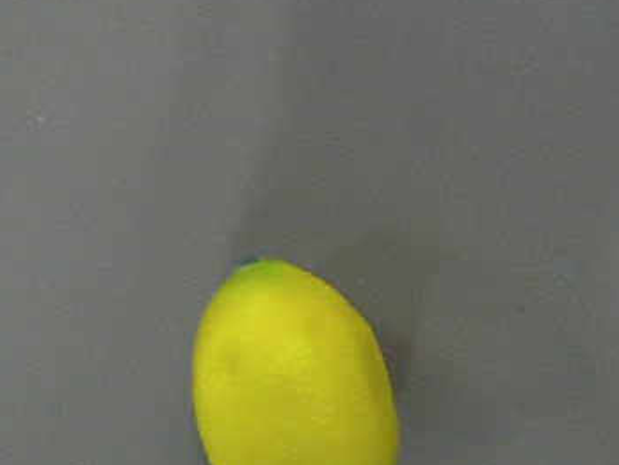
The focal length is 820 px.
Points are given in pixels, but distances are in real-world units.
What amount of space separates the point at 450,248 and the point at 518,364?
0.156 ft

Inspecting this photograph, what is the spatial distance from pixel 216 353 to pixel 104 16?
139 millimetres

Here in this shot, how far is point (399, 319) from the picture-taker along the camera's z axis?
11.97 inches

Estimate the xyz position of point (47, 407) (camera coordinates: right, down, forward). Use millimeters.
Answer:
(-106, 71, 356)

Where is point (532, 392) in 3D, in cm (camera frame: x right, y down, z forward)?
(8.0, 5.7, 29.3)

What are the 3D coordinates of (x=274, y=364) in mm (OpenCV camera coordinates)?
(-10, 40, 261)

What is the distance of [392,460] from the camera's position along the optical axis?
0.269 meters

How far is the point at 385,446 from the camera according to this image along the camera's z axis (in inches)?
10.44

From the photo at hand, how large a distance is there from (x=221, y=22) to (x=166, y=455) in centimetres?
17.2

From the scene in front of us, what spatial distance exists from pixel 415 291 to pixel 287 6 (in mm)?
114

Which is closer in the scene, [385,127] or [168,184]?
[385,127]

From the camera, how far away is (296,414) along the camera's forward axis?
0.258m

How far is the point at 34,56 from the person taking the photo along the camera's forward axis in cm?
33.1

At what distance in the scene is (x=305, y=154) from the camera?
0.999ft

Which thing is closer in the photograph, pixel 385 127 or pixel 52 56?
pixel 385 127

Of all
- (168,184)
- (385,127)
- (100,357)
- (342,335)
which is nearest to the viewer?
(342,335)

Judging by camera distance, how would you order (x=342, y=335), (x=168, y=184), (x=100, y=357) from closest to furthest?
(x=342, y=335) < (x=168, y=184) < (x=100, y=357)

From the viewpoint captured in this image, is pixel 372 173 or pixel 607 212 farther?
pixel 372 173

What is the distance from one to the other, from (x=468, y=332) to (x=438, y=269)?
0.98 inches

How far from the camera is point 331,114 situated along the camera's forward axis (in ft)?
0.980

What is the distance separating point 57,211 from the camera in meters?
0.339

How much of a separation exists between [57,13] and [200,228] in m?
0.101

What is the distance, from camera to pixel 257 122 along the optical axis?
30.8 centimetres
